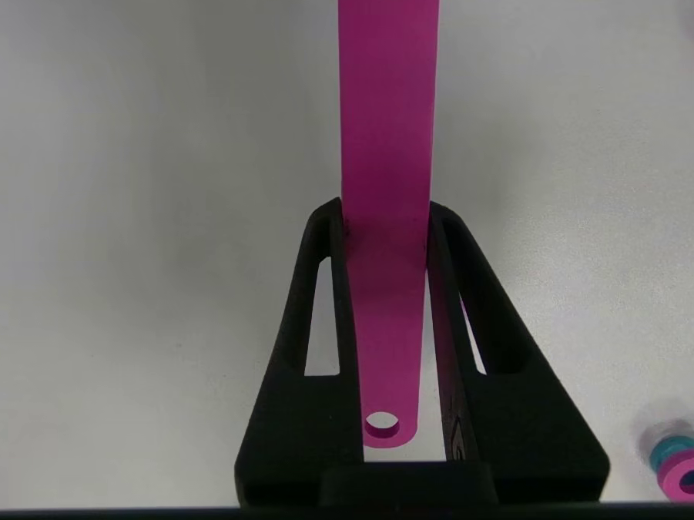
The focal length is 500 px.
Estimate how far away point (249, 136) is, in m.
0.144
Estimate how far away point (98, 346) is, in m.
0.165
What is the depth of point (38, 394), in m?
0.171
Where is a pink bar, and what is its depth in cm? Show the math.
Pixel: (388, 120)
Edge pixels: (342, 207), (429, 207)
Span in pixels = 429 - 342 = 87 px
True span ≈ 2.0 cm
Depth = focal length * true span / span in pixels = 500 * 2.0 / 87 = 11.5 cm
